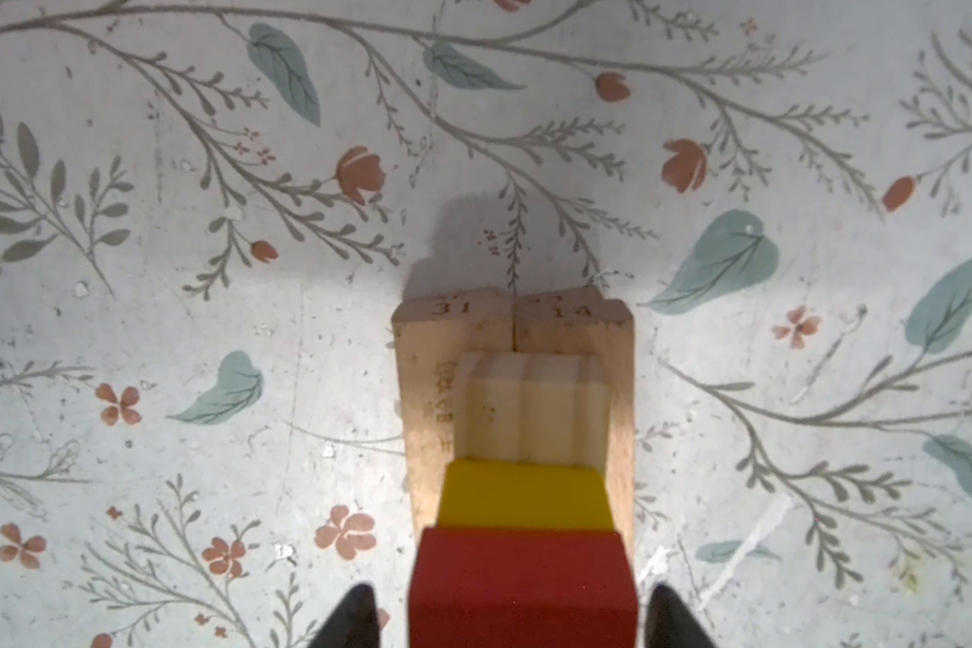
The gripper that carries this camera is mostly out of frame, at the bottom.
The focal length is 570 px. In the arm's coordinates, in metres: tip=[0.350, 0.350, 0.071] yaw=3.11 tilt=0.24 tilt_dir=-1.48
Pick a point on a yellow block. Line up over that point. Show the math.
Yellow block: pixel (501, 496)
Where the gripper would land: (507, 616)
Offset right in the picture ≈ -0.002 m
Offset up in the picture ≈ 0.019 m
Picture right, in the arm's axes = (cos(yaw), sin(yaw)) = (cos(3.11), sin(3.11)) = (-1.000, 0.032)
Picture up, in the arm's axes = (-sin(yaw), cos(yaw)) = (-0.032, -1.000)
Move = offset right · picture right + offset up · picture up = -0.002 · (-1.000, 0.032) + 0.019 · (-0.032, -1.000) = (0.001, -0.019) m
Target = tip + move = (0.350, 0.350) + (0.001, -0.019) = (0.351, 0.331) m
Distance to move = √(0.001² + (-0.019)²) = 0.019 m
Lined up before the move (within 0.02 m)? 0.019 < 0.02, so yes
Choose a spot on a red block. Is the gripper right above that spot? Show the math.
Red block: pixel (523, 602)
Where the gripper would land: (507, 616)
Offset right in the picture ≈ 0.002 m
Offset up in the picture ≈ 0.017 m
Picture right, in the arm's axes = (cos(yaw), sin(yaw)) = (cos(3.11), sin(3.11)) = (-1.000, 0.032)
Picture up, in the arm's axes = (-sin(yaw), cos(yaw)) = (-0.032, -1.000)
Move = offset right · picture right + offset up · picture up = 0.002 · (-1.000, 0.032) + 0.017 · (-0.032, -1.000) = (-0.003, -0.017) m
Target = tip + move = (0.350, 0.350) + (-0.003, -0.017) = (0.347, 0.333) m
Distance to move = √((-0.003)² + (-0.017)²) = 0.017 m
Lined up (within 0.02 m)? 0.017 < 0.02, so yes
